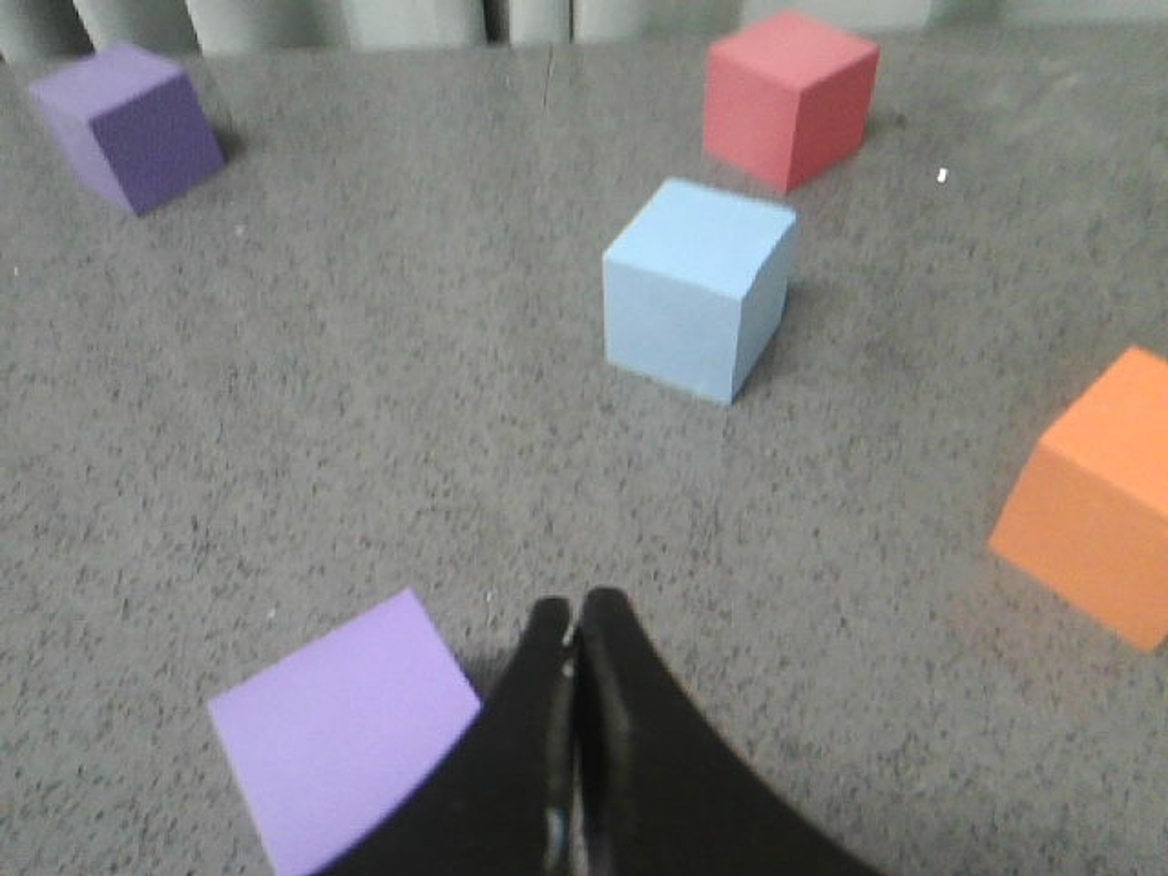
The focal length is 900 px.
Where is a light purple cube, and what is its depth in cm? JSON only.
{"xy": [345, 719], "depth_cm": 23.7}
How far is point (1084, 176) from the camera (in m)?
0.469
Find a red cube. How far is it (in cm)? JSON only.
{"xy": [792, 97], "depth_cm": 43.6}
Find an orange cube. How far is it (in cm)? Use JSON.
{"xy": [1099, 497], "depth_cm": 27.6}
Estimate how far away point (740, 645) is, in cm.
30.8
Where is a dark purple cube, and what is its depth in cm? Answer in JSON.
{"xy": [130, 126], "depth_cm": 46.5}
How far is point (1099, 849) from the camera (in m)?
0.261
